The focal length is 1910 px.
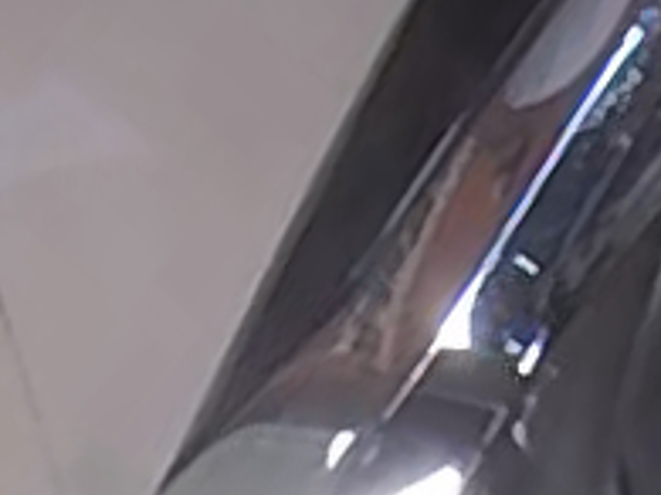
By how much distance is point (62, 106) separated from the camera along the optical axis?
6.399ft

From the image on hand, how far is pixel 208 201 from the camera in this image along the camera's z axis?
1.795 meters

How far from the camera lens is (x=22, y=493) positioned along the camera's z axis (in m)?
1.540

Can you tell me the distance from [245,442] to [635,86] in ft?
1.326

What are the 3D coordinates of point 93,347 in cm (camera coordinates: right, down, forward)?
(-20.8, 8.8, 166.6)

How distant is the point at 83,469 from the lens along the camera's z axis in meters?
1.563

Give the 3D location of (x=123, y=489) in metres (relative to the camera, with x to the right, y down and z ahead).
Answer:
(-0.168, 0.198, 1.552)

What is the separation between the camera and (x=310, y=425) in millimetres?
849

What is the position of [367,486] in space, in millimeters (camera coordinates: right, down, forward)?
(9, 56, 453)

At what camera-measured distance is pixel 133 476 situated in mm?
1555

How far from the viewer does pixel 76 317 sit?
169.7cm

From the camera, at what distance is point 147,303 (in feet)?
5.558

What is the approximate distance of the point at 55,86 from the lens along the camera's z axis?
197.9 centimetres
